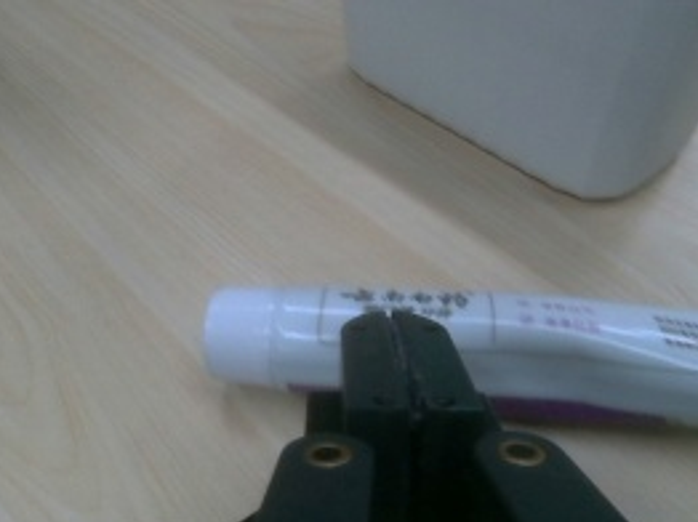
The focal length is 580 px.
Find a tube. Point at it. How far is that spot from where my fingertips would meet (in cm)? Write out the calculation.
Where the fingertips would meet: pixel (379, 364), depth: about 11.2 cm
Tube: pixel (600, 355), depth: about 14.2 cm
Forward = object depth - fingertip depth = 14.2 - 11.2 = 3.0 cm
Right of the fingertips: about 5.7 cm
Down from the fingertips: about 0.0 cm
Total distance = sqrt(forward^2 + right^2 + down^2) = sqrt(3.0^2 + 5.7^2 + 0.0^2) = 6.4 cm
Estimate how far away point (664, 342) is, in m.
0.142
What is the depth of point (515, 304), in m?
0.150
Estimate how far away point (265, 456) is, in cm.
16.2
